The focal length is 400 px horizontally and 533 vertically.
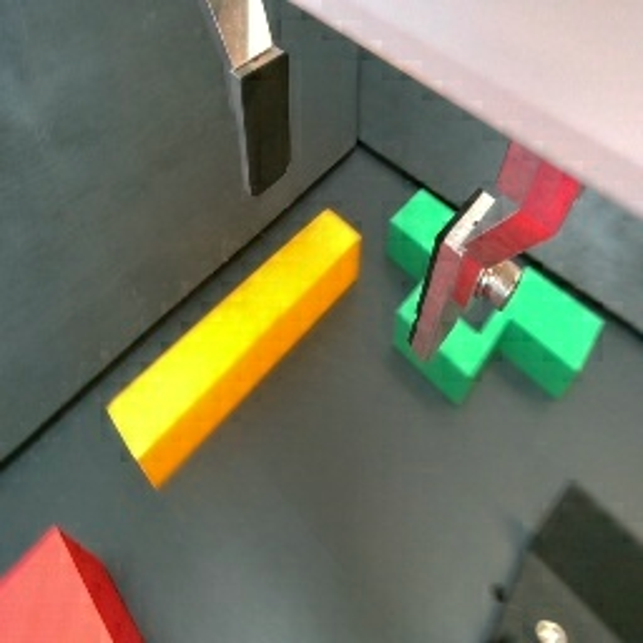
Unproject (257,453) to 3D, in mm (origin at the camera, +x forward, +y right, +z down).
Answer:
(266, -38, 65)

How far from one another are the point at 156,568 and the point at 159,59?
0.912ft

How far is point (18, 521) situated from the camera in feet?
0.803

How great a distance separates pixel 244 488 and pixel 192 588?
52 millimetres

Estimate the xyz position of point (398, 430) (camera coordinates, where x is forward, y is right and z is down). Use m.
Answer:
(0.273, 0.059, 0.055)

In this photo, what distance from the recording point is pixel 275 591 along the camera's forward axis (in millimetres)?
227

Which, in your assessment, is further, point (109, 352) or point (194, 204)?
point (194, 204)

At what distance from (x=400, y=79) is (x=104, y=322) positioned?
311 millimetres

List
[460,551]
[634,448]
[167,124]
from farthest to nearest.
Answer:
[167,124], [634,448], [460,551]

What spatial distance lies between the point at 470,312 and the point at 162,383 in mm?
239

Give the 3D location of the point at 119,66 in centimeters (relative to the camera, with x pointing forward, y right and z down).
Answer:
(29.0, -14.5, -14.4)

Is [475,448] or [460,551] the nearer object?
[460,551]

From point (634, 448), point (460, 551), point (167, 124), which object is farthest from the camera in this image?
point (167, 124)

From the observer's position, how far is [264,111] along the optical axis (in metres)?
0.141

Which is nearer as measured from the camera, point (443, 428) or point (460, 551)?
point (460, 551)

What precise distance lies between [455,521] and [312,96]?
0.301 m

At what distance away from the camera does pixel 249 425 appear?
0.275 metres

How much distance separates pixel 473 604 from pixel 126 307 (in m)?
0.276

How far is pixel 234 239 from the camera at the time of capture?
34.3 cm

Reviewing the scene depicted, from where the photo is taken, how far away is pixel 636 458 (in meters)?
0.263

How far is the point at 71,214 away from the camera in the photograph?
0.904ft

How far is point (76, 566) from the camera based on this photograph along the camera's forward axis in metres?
0.185

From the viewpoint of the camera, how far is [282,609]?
22.2 centimetres
